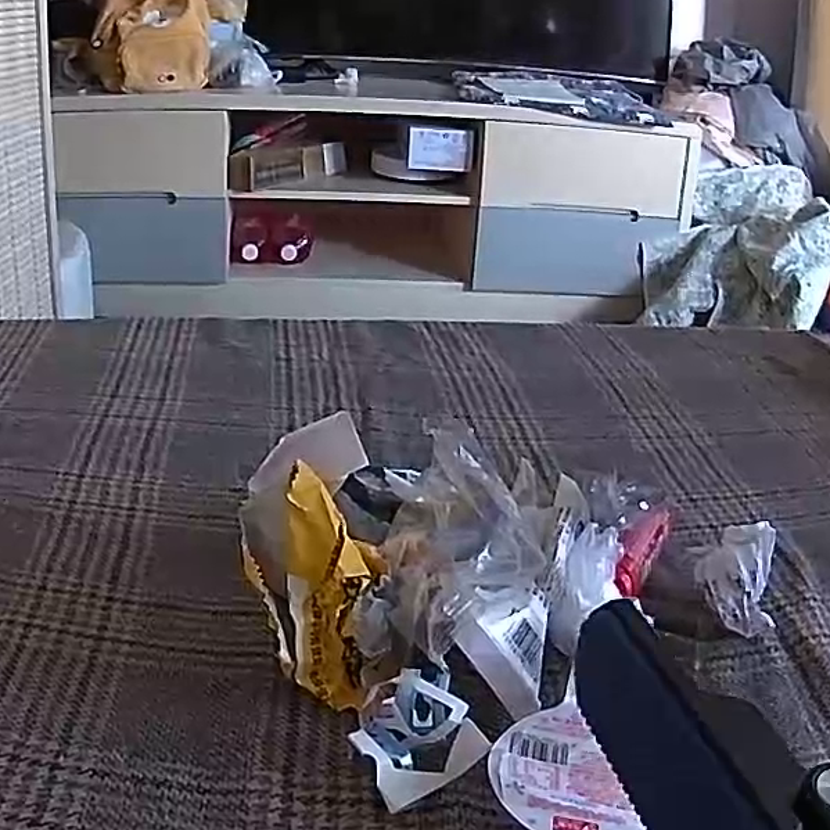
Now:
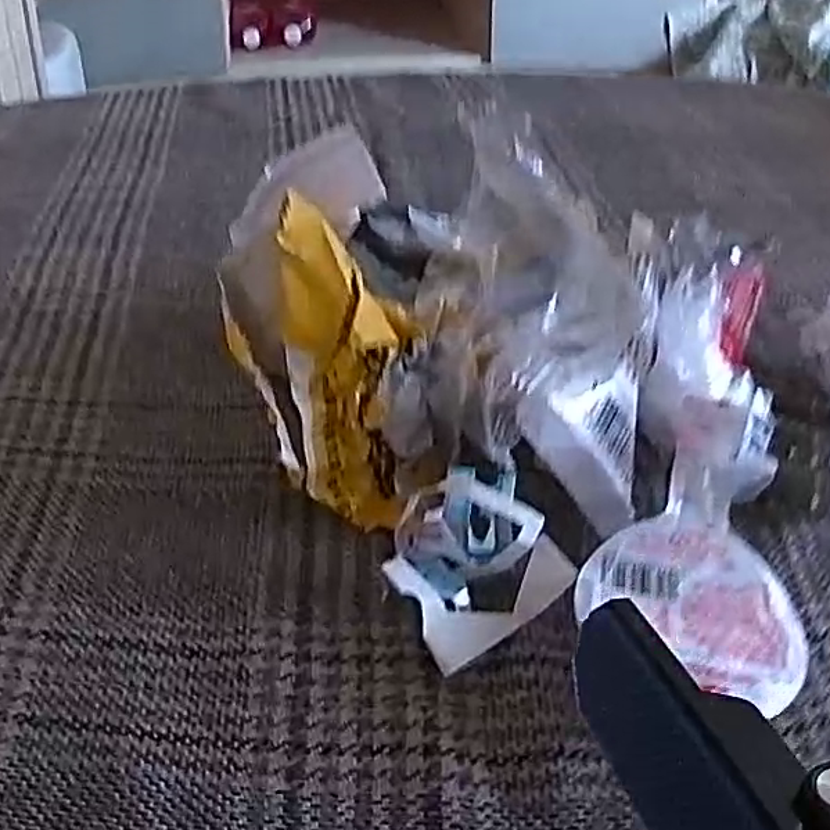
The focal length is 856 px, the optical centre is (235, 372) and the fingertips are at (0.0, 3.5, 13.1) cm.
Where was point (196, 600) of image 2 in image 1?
[208, 754]
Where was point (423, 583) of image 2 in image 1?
[378, 748]
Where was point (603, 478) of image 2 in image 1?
[517, 678]
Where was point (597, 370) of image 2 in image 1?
[513, 602]
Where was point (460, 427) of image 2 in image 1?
[412, 638]
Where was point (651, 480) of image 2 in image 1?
[557, 679]
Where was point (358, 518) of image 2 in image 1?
[332, 701]
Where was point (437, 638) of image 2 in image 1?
[386, 787]
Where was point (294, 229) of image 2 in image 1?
[299, 489]
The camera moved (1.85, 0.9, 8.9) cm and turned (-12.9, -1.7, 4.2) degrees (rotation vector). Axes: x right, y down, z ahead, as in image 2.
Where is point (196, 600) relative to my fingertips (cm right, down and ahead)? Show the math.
Match in image 1: (208, 754)
Lens distortion: too large to triangulate
Estimated depth ≈ 23.9 cm
Right of the camera = (x - centre x) · depth / focal length = (196 - 235) · 23.9 / 856 = -1.1 cm
Down from the camera = (y - centre y) · depth / focal length = (600 - 372) · 23.9 / 856 = 6.4 cm
Offset = (right, down, depth) - fingertips = (-1.1, 6.4, 23.9) - (0.0, 3.5, 13.1) = (-1.1, 2.9, 10.8) cm
Would closing now pinch that exact spot? no
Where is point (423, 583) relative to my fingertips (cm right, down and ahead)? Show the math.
Match in image 1: (378, 748)
Lens distortion: too large to triangulate
Estimated depth ≈ 21.7 cm
Right of the camera ≈ 5.0 cm
Down from the camera ≈ 5.6 cm
Offset = (right, down, depth) - fingertips = (5.0, 5.6, 21.7) - (0.0, 3.5, 13.1) = (5.0, 2.1, 8.6) cm
Would closing now pinch that exact spot? no
